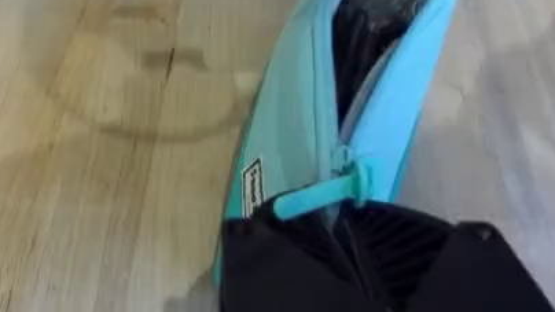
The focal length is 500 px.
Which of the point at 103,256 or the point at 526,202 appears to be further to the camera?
the point at 526,202

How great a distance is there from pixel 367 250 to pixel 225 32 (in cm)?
24.2

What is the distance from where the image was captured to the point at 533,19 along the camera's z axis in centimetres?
44.1

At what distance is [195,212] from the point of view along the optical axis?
278 mm

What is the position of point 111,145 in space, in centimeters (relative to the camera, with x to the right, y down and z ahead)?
(-9.7, -0.7, 28.5)

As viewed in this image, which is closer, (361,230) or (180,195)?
(361,230)

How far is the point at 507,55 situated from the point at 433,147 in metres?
0.121

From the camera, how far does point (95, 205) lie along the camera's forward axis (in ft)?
0.866

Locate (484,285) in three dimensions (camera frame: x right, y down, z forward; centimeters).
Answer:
(4.8, 3.0, 12.4)

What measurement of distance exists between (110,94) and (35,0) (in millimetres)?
94

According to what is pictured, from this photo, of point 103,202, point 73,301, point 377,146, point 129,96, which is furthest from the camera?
point 129,96

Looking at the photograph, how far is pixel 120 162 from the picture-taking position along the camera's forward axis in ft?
0.921

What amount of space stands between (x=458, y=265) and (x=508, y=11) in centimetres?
37.1

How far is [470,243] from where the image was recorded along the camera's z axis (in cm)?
13.9

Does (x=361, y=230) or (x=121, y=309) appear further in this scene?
(x=121, y=309)

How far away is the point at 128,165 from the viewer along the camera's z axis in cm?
28.1

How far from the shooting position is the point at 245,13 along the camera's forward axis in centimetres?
36.6

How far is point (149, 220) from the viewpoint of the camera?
0.268 meters

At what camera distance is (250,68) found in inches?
13.42

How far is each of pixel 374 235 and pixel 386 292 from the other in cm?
2.7

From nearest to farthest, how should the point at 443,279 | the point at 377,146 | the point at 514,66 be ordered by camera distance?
the point at 443,279
the point at 377,146
the point at 514,66

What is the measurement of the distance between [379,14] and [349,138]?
14.5 centimetres

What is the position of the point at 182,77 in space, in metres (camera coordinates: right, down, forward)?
(-0.063, -0.051, 0.323)
